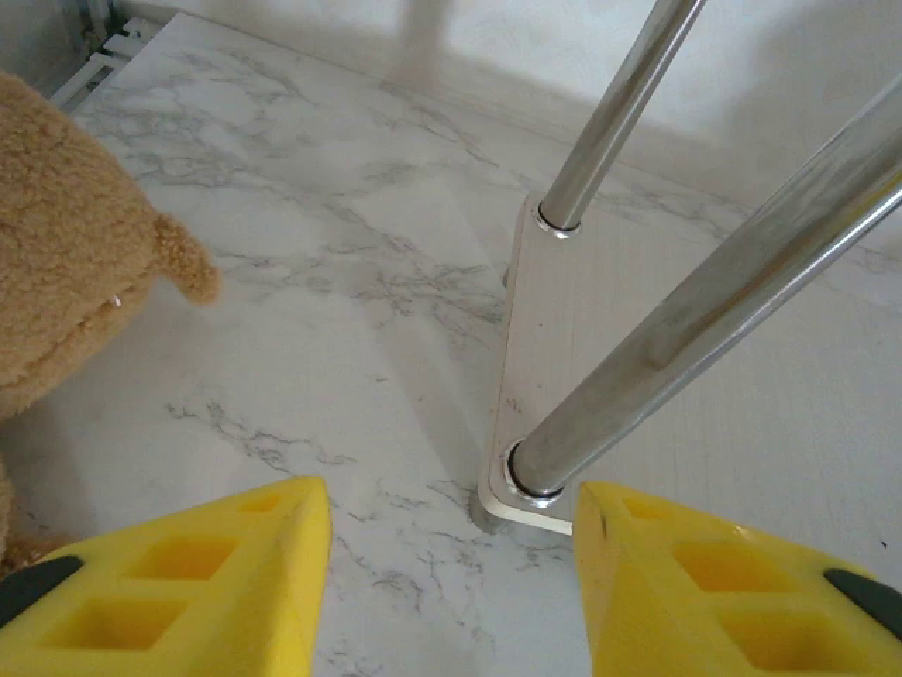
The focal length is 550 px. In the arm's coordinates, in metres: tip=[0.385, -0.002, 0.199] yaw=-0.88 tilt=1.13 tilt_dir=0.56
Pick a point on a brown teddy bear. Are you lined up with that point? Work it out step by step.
Brown teddy bear: at (71, 268)
Spot straight below the gripper: (343, 630)
Gap right in the picture ≈ -0.130 m
Gap up in the picture ≈ 0.114 m
Picture right, in the arm's axes = (cos(yaw), sin(yaw)) = (cos(-0.88), sin(-0.88)) = (0.637, -0.771)
Picture up, in the arm's axes = (-sin(yaw), cos(yaw)) = (0.771, 0.637)
Move = gap right · picture right + gap up · picture up = -0.130 · (0.637, -0.771) + 0.114 · (0.771, 0.637) = (0.005, 0.173) m
Goal = tip + move = (0.385, -0.002) + (0.005, 0.173) = (0.390, 0.171) m
Length of the move = √(0.005² + 0.173²) = 0.173 m
Lined up (within 0.02 m)? 0.173 ≥ 0.02, so no
